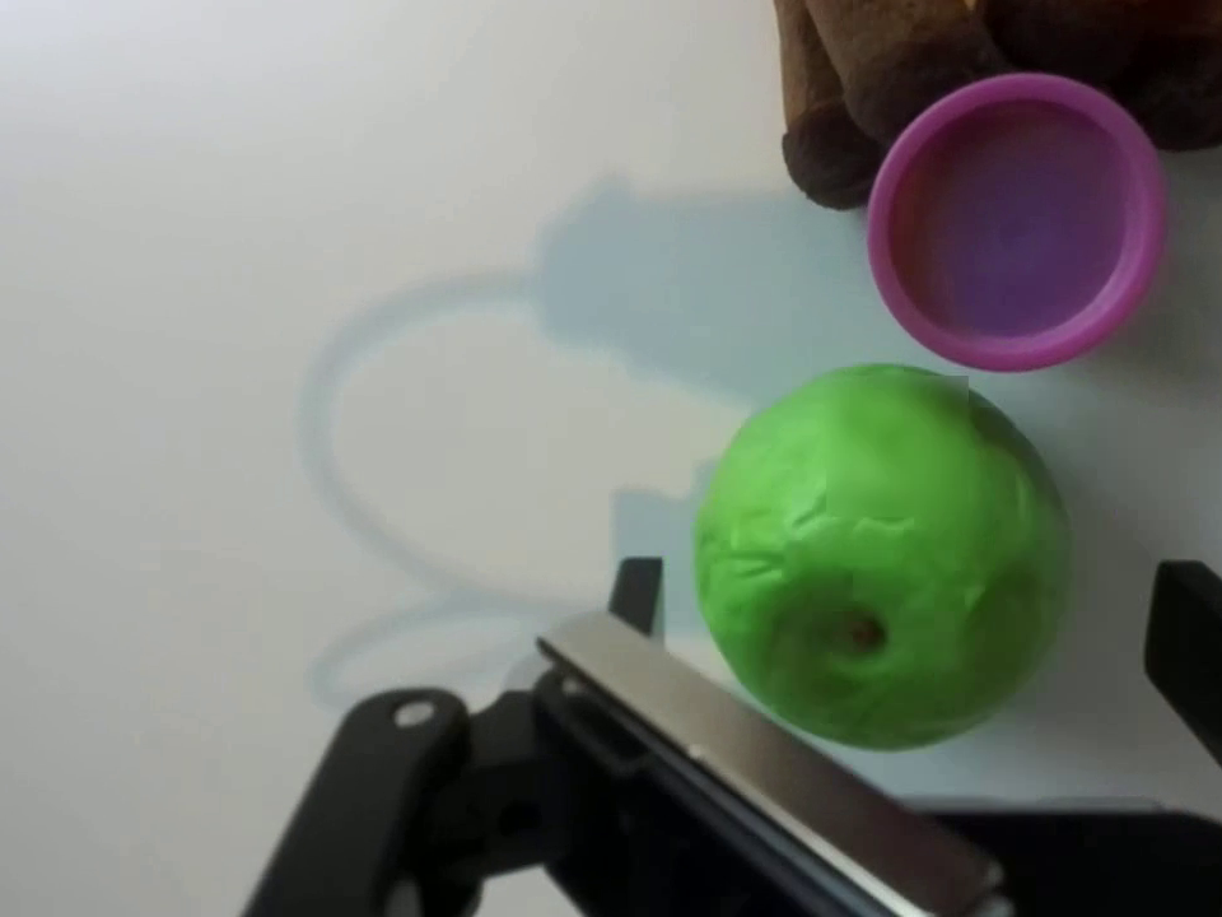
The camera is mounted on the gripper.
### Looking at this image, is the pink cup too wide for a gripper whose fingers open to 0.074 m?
Nope

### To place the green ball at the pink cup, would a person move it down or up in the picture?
Up

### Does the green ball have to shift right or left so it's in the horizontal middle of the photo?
Left

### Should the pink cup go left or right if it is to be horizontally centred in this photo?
Left

